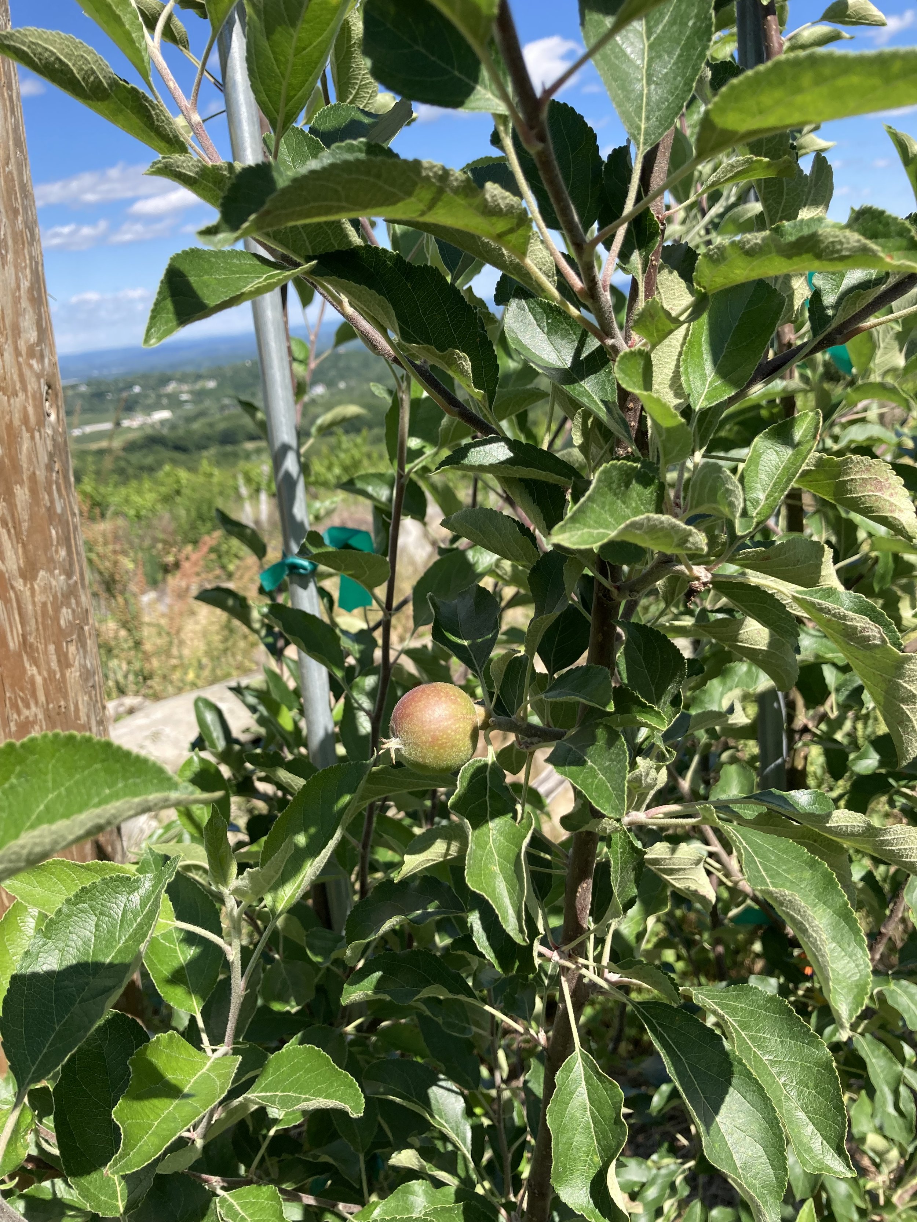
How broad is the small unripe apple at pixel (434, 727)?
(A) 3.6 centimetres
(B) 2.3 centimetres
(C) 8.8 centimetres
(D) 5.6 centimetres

A

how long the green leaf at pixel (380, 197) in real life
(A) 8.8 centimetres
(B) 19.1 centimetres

A

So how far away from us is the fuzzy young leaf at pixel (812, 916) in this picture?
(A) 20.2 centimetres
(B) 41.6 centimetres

B

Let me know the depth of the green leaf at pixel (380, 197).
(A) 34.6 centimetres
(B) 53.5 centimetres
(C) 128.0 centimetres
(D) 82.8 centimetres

A

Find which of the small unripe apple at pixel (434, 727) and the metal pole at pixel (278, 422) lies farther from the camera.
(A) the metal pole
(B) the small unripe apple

A

